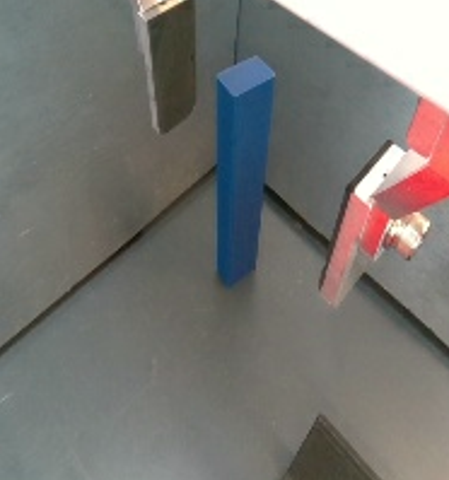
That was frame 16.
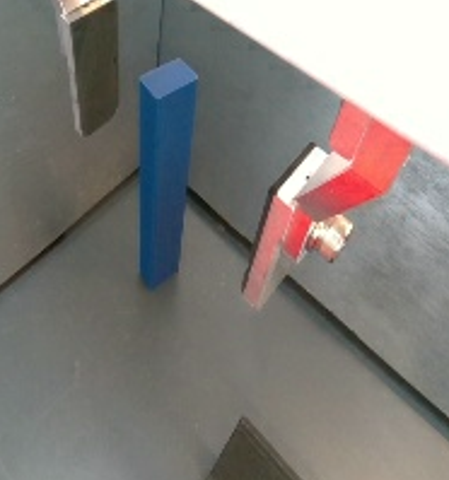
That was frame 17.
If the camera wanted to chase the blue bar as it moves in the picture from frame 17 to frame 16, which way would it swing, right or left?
right
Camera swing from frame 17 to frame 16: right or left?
left
